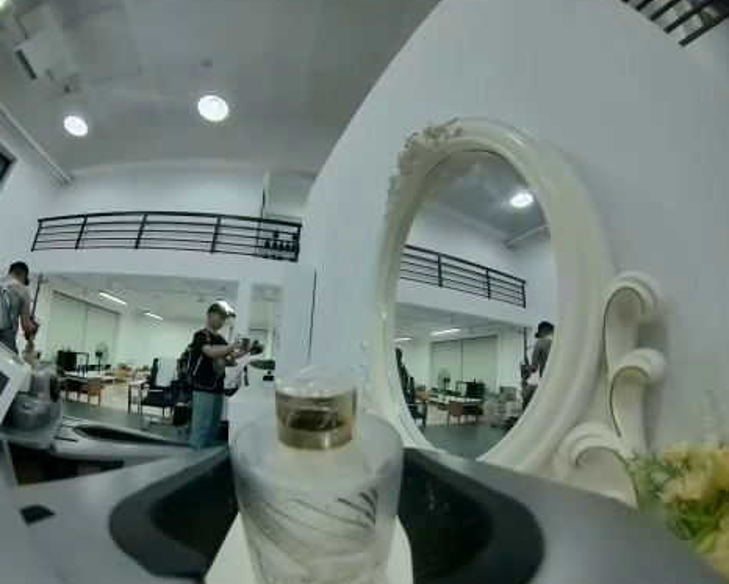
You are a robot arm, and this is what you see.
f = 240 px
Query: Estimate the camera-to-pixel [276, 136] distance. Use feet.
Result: 13.7 feet.
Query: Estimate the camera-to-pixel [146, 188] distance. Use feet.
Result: 11.2 feet.
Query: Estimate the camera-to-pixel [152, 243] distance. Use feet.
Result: 10.3 feet.
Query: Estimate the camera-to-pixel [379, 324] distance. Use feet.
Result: 2.1 feet.
